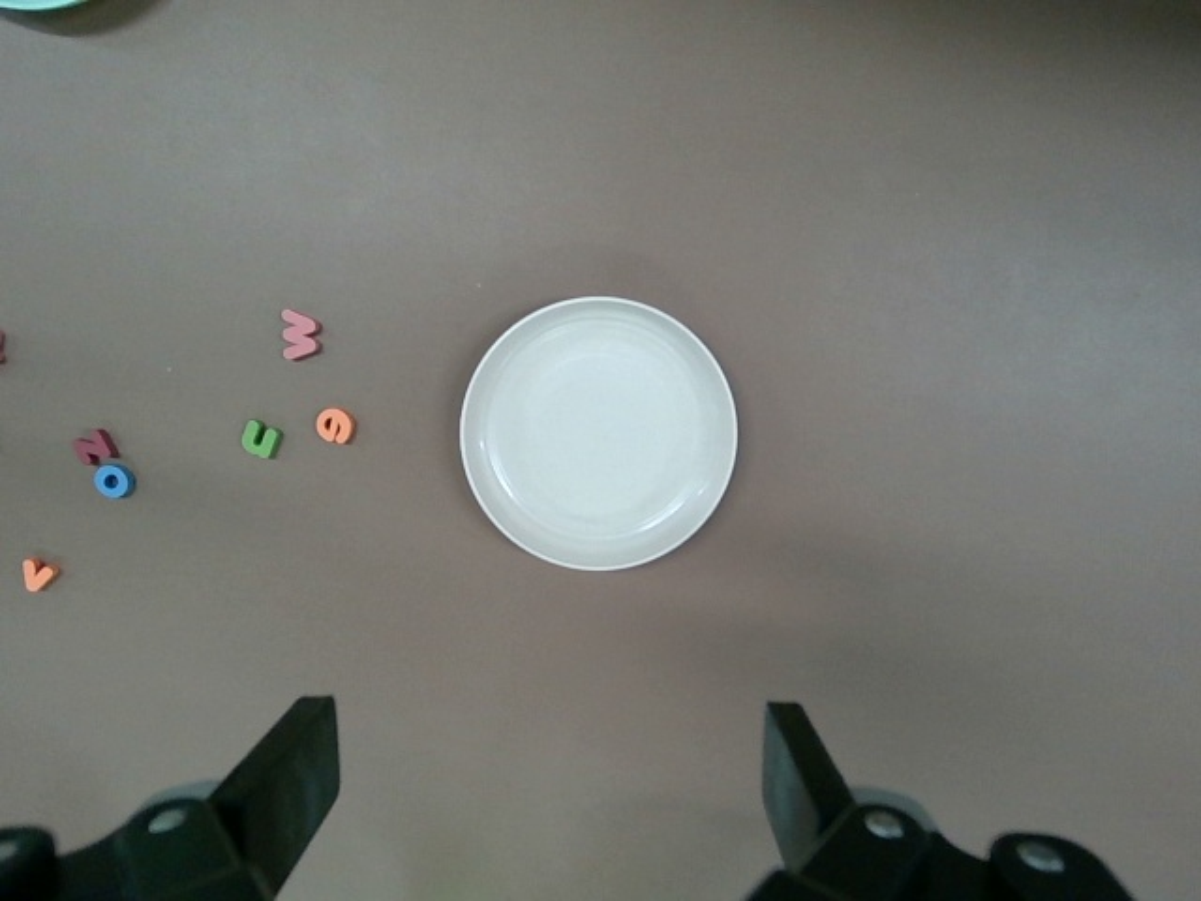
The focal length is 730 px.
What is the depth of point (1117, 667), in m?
0.578
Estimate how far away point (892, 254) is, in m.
0.521
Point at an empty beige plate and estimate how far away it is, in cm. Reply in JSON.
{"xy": [601, 430], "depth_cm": 54.0}
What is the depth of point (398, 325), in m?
0.531
